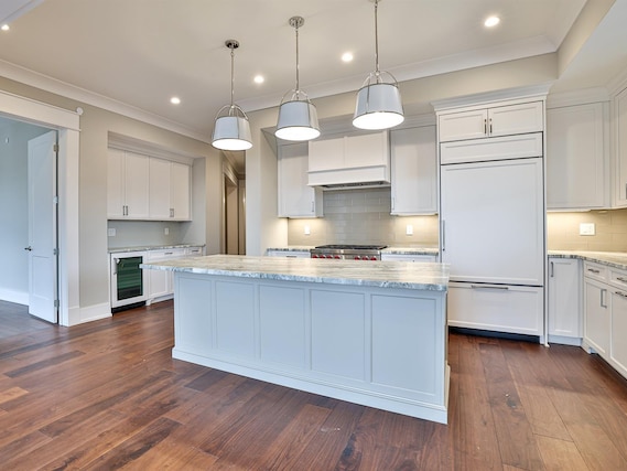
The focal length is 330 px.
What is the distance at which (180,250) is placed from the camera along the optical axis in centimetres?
533

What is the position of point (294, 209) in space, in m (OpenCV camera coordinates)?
(-0.27, -0.37, 4.72)

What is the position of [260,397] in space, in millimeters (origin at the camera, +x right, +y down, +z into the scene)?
(-366, 1111, 2273)

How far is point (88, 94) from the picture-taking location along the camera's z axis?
3915 mm

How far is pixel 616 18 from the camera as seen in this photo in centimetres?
226

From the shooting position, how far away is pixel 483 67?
3.33 metres

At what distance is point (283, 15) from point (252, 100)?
5.69 ft

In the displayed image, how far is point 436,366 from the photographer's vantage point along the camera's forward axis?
1997mm

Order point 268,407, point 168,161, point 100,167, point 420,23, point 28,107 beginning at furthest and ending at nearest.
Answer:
point 168,161, point 100,167, point 28,107, point 420,23, point 268,407

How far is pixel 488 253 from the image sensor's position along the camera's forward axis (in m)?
3.48

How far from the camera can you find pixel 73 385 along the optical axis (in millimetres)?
2401

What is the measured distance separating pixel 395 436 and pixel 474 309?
6.99ft

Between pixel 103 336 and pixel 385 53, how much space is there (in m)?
4.08

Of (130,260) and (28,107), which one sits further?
(130,260)

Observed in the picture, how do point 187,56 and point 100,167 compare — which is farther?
point 100,167

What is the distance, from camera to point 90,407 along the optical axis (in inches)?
83.1

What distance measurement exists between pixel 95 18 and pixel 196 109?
201 centimetres

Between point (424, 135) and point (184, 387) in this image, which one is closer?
point (184, 387)

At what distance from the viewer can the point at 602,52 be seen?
2.68m

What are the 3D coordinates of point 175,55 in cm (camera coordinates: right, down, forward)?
(-133, -173, 316)

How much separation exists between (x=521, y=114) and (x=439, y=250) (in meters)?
1.54

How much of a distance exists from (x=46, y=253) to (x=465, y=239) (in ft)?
16.0

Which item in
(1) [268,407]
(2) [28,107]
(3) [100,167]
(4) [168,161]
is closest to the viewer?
(1) [268,407]
